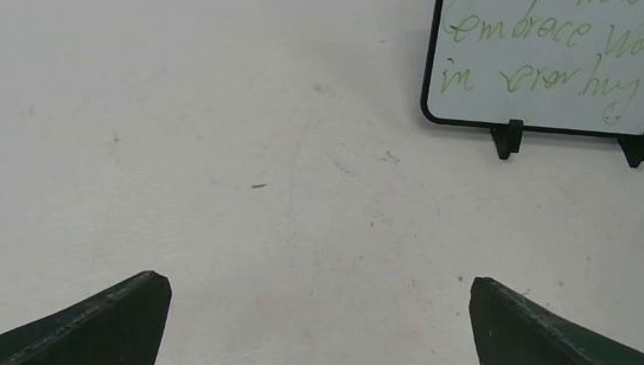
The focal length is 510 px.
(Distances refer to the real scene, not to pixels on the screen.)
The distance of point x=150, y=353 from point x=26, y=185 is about 0.32 m.
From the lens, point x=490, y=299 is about 0.13 m away.
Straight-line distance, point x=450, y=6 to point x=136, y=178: 0.30 m.
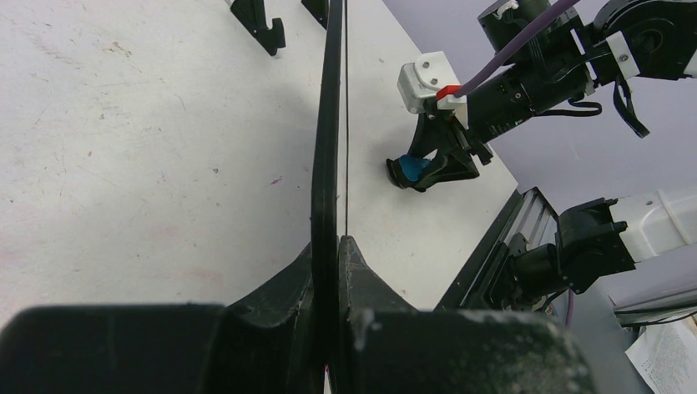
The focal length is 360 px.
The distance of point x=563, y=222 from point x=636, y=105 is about 0.32 m.
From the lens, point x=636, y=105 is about 0.60 m away.
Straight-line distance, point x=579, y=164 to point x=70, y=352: 0.80 m.
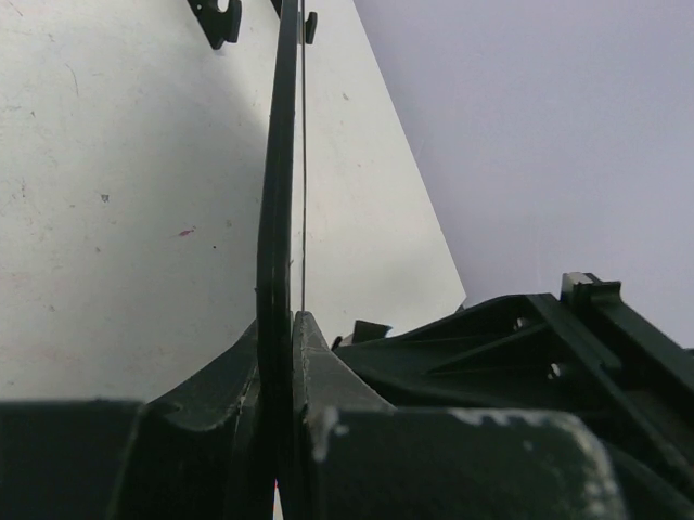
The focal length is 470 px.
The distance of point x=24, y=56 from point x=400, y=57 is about 0.62 m.
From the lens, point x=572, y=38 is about 0.65 m away.
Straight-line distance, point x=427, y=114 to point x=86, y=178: 0.61 m.
